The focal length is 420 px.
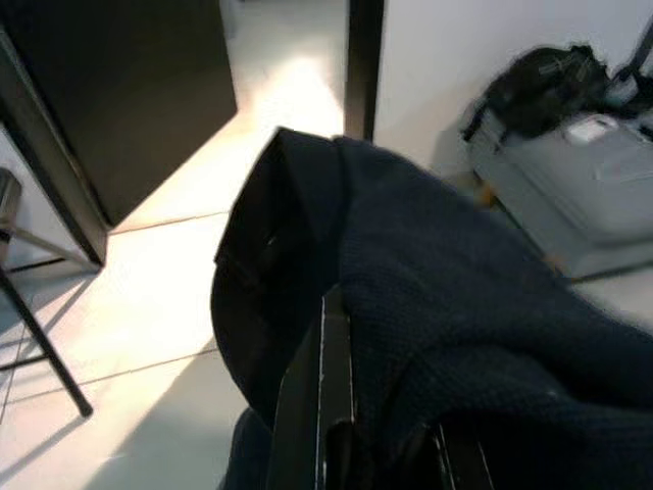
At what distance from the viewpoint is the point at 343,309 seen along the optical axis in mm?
82

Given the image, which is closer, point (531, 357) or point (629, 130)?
point (531, 357)

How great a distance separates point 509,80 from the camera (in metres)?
1.035

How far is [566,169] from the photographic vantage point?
0.935 meters

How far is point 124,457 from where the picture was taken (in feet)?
2.710

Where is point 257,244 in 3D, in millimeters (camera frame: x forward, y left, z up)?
(152, 26, 0)

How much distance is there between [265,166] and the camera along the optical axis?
15.5cm

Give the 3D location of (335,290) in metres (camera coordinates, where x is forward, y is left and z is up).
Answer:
(0.089, -0.001, -0.010)

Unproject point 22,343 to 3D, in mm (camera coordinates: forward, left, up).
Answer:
(999, 730, -236)

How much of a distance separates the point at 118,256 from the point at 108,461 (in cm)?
55.9

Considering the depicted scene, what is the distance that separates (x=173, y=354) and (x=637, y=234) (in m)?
1.016

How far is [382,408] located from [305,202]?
0.299 ft

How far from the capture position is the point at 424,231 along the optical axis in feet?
0.384

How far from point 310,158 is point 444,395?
0.107 meters

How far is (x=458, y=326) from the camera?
0.223 ft

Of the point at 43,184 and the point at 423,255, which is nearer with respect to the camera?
the point at 423,255

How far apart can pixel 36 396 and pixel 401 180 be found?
106.5 centimetres

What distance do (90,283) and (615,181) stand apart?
1.281m

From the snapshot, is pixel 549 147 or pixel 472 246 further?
pixel 549 147

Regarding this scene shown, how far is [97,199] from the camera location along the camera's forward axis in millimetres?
1172

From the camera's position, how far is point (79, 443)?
84.8cm

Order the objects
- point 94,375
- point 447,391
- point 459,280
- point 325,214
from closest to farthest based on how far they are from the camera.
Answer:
point 447,391, point 459,280, point 325,214, point 94,375

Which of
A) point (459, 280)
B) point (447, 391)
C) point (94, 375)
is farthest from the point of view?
point (94, 375)
